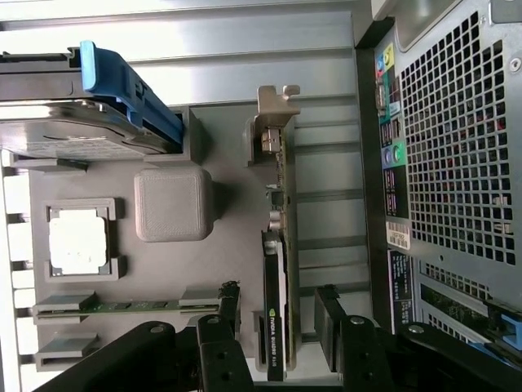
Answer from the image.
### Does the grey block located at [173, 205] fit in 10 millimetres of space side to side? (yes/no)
no

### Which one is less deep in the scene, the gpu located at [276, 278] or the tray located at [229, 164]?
Of the gpu located at [276, 278] and the tray located at [229, 164], the lower depth value goes to the gpu.

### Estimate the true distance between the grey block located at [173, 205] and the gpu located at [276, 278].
Straight-line distance, the grey block located at [173, 205] to the gpu located at [276, 278]: 91 millimetres.

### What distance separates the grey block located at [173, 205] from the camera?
The range from the camera to the grey block located at [173, 205] is 123 millimetres.

